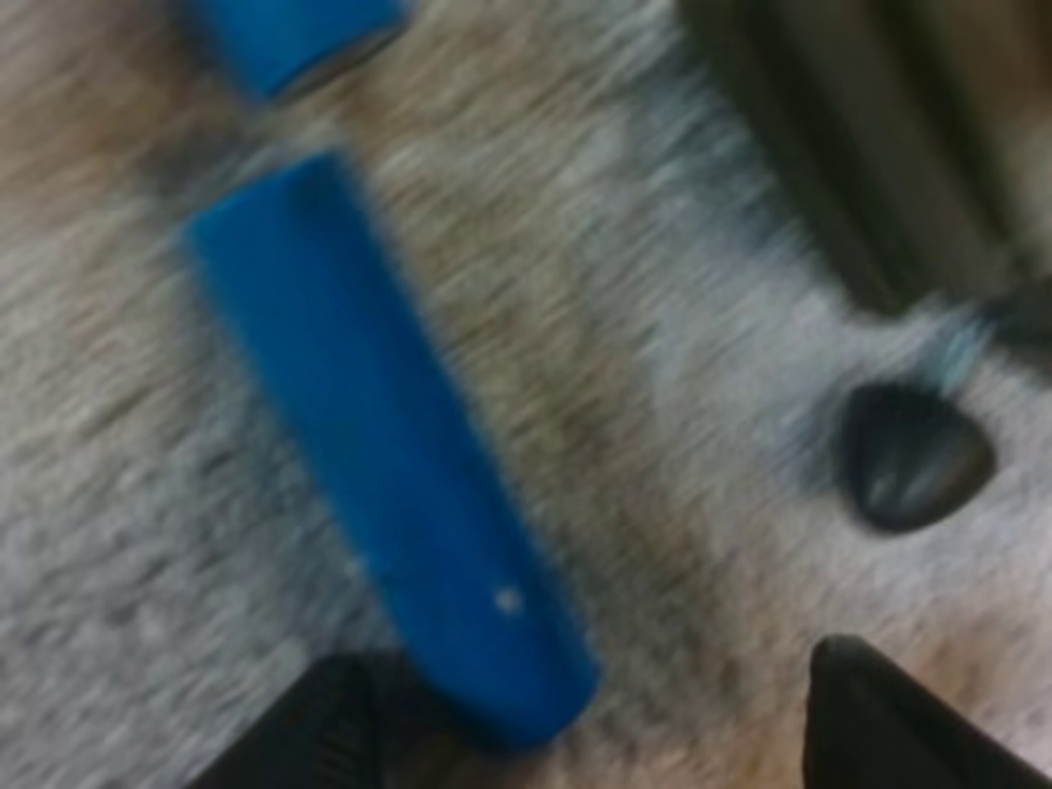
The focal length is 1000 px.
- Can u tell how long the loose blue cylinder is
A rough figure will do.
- close to 6 centimetres
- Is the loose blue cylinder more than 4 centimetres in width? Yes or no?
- No
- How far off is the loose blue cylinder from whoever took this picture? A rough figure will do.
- The camera is 10 centimetres from the loose blue cylinder.
